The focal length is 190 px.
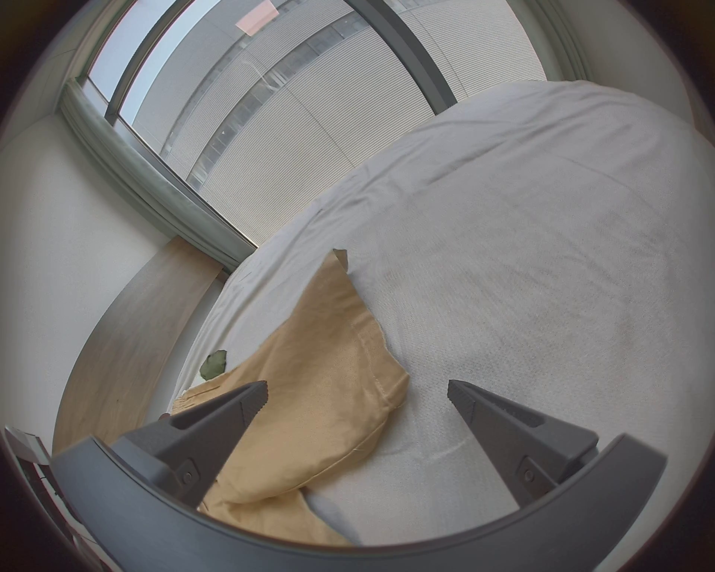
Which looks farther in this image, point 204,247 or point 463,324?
point 204,247

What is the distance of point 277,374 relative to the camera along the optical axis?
6.19 inches

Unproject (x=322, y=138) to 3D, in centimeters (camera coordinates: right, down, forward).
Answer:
(-17.5, -75.1, 82.4)

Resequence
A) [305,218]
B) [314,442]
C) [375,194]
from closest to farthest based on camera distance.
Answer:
[314,442], [375,194], [305,218]

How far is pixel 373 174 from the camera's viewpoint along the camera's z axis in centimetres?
49.8

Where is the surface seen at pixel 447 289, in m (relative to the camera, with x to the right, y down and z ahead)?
(0.074, 0.003, 0.147)

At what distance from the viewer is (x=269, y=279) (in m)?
0.484

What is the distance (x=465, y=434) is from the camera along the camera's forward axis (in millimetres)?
80

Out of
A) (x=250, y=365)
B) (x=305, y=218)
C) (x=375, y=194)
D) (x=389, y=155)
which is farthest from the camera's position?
(x=305, y=218)

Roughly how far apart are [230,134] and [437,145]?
3.531ft

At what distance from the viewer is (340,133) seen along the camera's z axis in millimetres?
814

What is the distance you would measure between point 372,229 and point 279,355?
217mm

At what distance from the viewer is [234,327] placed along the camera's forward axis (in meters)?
0.448

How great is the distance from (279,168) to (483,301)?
1.134 meters

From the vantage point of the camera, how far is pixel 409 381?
12.2 centimetres

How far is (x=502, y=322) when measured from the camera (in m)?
0.104

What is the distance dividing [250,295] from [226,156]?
92.8cm

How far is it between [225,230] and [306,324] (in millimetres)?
1174

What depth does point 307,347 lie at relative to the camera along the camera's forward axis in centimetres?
16.8

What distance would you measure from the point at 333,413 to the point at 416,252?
0.547 ft

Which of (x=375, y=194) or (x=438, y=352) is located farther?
(x=375, y=194)

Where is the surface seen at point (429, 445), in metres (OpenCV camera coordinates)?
(0.042, 0.092, 0.088)

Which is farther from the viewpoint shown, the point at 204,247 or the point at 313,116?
the point at 204,247
